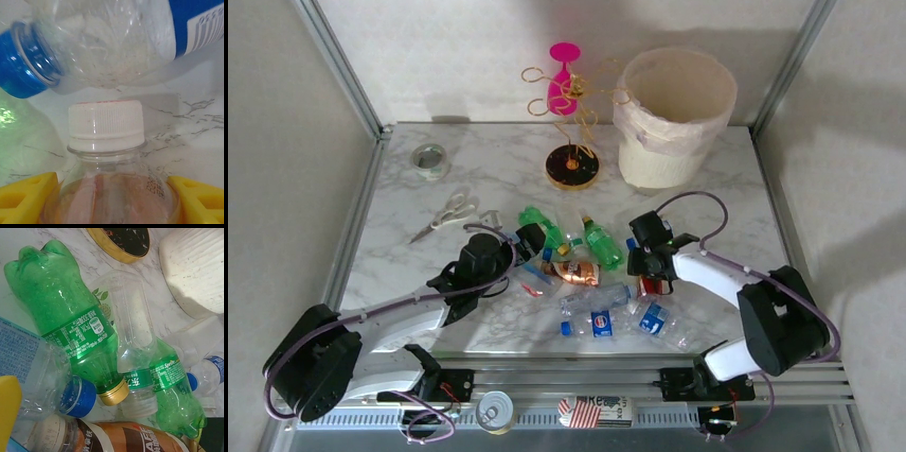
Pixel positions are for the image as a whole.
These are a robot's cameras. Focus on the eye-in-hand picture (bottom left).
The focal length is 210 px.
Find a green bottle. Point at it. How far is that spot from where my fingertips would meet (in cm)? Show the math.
Where the fingertips would meet: pixel (125, 388), depth ≈ 9.5 cm
Green bottle: pixel (68, 322), depth ≈ 17.0 cm
Forward = object depth − fingertip depth = 17.0 − 9.5 = 7.5 cm
Right of the fingertips ≈ -4.6 cm
Down from the fingertips ≈ -3.0 cm
Straight-line distance = √(forward² + right² + down²) = √(7.5² + (-4.6)² + (-3.0)²) = 9.3 cm
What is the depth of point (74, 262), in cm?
18.5
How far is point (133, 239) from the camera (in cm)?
35.1
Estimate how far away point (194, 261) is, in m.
0.39
